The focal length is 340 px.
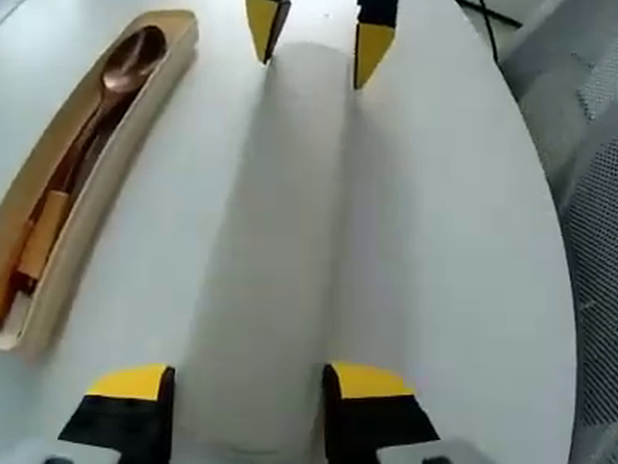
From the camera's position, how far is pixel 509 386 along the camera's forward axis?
13.9 centimetres

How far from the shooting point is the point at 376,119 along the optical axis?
7.85 inches

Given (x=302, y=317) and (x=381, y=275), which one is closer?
(x=302, y=317)

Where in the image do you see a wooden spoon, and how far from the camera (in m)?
[117,73], 0.169 m

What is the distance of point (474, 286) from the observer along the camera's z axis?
15.9cm

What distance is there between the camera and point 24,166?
130 mm

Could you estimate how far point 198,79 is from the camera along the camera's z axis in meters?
0.198

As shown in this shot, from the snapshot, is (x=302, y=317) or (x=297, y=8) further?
(x=297, y=8)

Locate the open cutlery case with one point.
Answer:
[117,158]

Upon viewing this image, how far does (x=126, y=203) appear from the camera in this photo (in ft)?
0.506

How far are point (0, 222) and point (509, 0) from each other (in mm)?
2402

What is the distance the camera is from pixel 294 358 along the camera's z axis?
4.89 inches

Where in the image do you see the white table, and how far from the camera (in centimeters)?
(451, 225), 17.3 centimeters

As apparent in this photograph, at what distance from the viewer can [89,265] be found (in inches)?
5.41

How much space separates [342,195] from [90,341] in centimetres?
13.9

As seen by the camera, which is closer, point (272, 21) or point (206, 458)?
point (206, 458)

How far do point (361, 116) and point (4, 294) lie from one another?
0.225 m

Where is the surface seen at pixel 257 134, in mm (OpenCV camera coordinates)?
(-28, -54, 180)

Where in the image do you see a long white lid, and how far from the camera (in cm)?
(283, 257), 14.3 cm

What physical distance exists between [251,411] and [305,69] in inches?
7.95

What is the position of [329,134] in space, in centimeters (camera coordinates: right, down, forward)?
(1.2, -5.5, 18.5)
